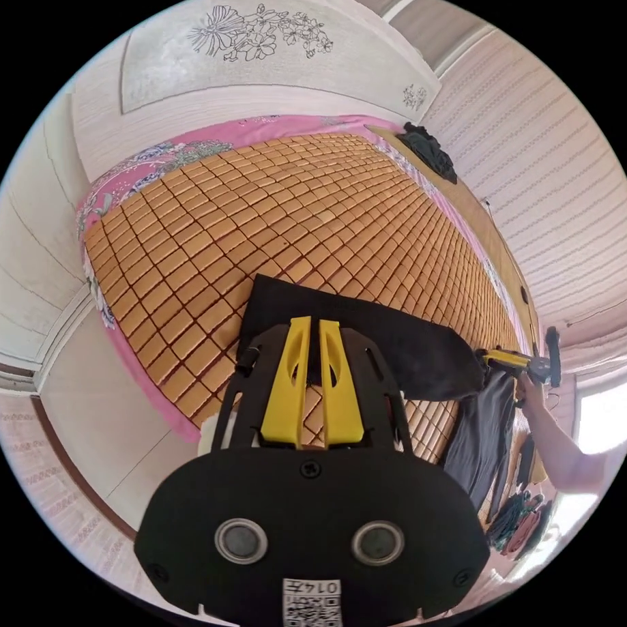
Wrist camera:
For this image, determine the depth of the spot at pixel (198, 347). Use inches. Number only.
7.9
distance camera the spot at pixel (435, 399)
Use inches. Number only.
11.8
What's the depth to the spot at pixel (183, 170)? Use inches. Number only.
10.3
